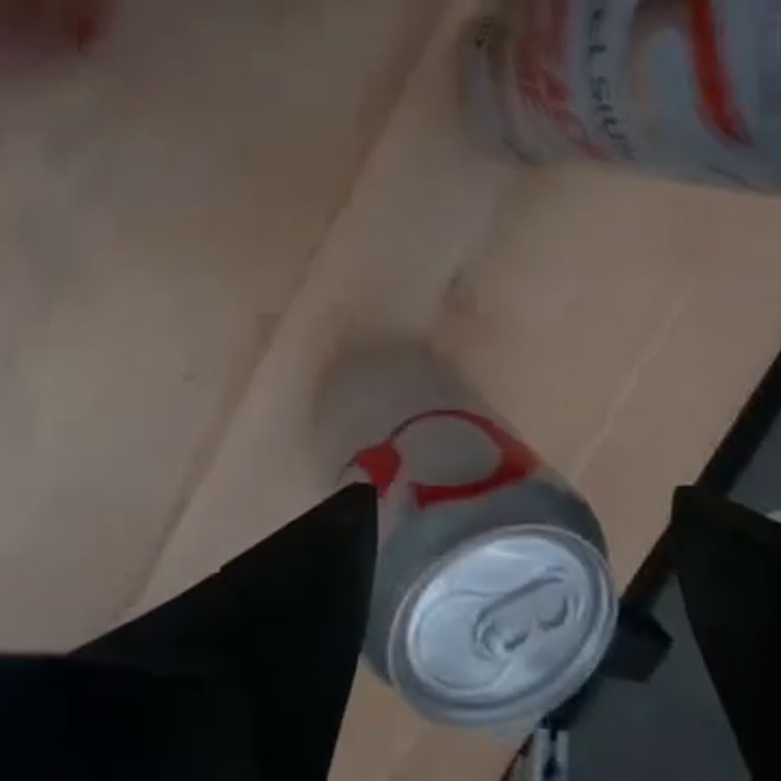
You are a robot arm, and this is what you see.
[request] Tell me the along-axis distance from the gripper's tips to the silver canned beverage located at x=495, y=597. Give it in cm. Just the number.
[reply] 3.3
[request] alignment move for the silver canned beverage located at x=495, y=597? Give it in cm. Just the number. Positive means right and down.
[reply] -0.3, 3.8
